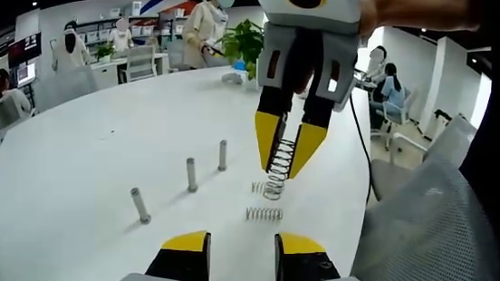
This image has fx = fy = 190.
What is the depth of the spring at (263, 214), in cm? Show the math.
Actual size ≈ 5.3 cm
Endpoints: (246, 214), (282, 214)
Size in pixels = 282 − 246 = 36 px
Distance from the camera = focal length × actual size ÷ size in pixels = 190 × 5.3 ÷ 36 = 28.0 cm
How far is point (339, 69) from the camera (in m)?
0.129
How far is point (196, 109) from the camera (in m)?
0.605
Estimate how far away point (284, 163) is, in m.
0.154
